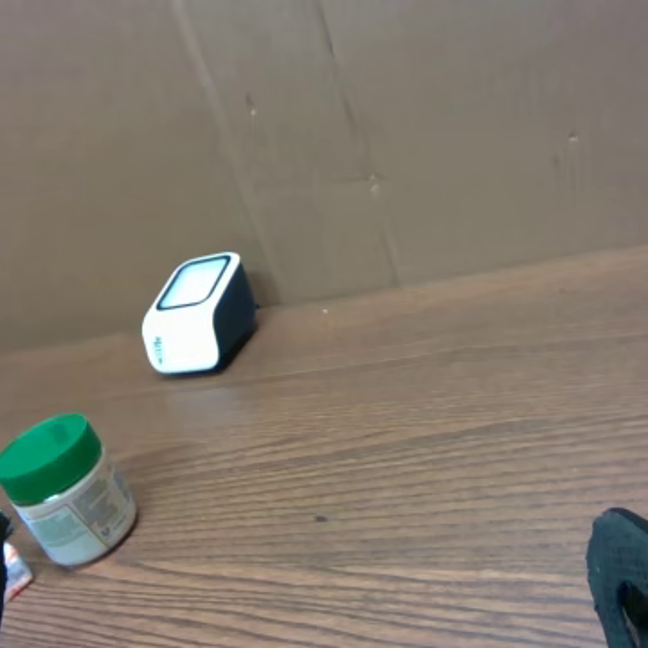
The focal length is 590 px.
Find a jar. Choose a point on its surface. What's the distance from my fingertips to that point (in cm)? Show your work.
Where the fingertips would meet: pixel (310, 536), depth ≈ 9.5 cm
Jar: pixel (58, 476), depth ≈ 36.7 cm
Forward = object depth - fingertip depth = 36.7 - 9.5 = 27.2 cm
Right of the fingertips ≈ -16.0 cm
Down from the fingertips ≈ 6.3 cm
Straight-line distance = sqrt(forward^2 + right^2 + down^2) = sqrt(27.2^2 + (-16.0)^2 + 6.3^2) = 32.2 cm
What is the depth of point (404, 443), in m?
0.403
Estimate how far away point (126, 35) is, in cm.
61.5
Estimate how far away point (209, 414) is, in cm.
52.6
